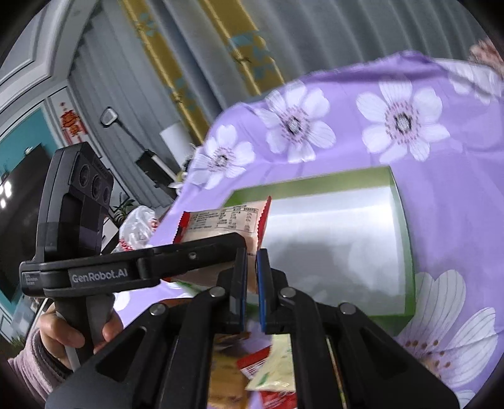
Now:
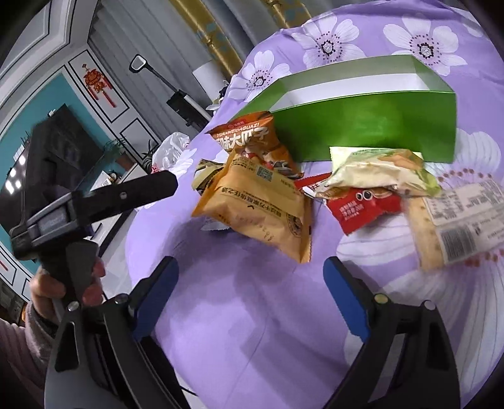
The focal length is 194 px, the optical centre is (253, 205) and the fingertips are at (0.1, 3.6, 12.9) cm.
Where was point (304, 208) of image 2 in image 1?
[243, 388]
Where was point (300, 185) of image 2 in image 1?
[241, 364]
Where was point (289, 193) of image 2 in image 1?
[230, 377]
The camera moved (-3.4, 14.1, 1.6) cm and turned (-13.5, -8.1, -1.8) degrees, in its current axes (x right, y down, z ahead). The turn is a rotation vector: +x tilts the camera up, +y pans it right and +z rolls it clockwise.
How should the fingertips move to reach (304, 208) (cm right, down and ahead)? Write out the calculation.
In image 1: (243, 388)
Lens distortion: too large to triangulate
Depth ~ 15.5 cm
Right of the camera = (x - centre x) * depth / focal length = (304 - 253) * 15.5 / 194 = 4.1 cm
Down from the camera = (y - centre y) * depth / focal length = (208 - 205) * 15.5 / 194 = 0.2 cm
Offset = (right, down, depth) - fingertips = (4.1, 0.2, 15.5) - (0.1, 3.6, 12.9) = (4.0, -3.4, 2.6) cm
Between the fingers? no
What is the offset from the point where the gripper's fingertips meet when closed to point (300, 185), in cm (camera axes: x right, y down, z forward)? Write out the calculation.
In image 1: (241, 364)
Lens distortion: too large to triangulate
Depth ~ 16.4 cm
Right of the camera ~ 4.1 cm
Down from the camera ~ -1.8 cm
Offset = (right, down, depth) - fingertips = (4.1, -1.8, 16.4) - (0.1, 3.6, 12.9) = (4.0, -5.4, 3.5) cm
Between the fingers? no
